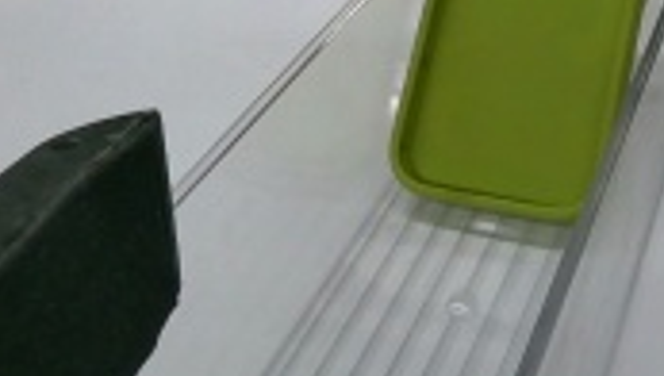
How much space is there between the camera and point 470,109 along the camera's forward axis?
28.3cm

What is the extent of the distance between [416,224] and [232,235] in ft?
0.25

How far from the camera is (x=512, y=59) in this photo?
0.28 meters

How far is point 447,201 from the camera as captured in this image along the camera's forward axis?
0.921 ft

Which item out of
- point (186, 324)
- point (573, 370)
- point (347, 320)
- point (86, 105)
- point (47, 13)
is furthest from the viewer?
point (47, 13)

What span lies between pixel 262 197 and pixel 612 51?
0.402ft

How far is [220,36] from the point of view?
0.41 m

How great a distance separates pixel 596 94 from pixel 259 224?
116mm

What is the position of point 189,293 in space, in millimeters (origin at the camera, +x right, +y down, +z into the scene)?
(-34, 25, 220)

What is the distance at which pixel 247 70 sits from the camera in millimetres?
385

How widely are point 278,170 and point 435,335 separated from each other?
0.219 feet

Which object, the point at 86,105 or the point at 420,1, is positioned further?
the point at 86,105

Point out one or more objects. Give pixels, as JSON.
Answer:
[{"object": "long clear plastic tray", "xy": [443, 358]}]

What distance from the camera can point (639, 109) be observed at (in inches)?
7.86

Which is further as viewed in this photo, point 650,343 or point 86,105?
point 86,105

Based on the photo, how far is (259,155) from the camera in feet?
0.77

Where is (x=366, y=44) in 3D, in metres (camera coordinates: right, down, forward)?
(0.012, -0.047, 0.273)

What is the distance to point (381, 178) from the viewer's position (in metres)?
0.30
